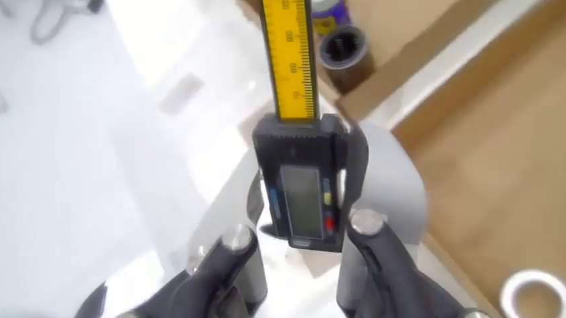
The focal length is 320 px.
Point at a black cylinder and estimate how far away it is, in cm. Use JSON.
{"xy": [345, 51], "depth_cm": 31.8}
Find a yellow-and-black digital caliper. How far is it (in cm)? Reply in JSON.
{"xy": [300, 147], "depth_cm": 11.0}
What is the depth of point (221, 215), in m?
0.098
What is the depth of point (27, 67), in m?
2.239
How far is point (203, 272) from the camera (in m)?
0.079
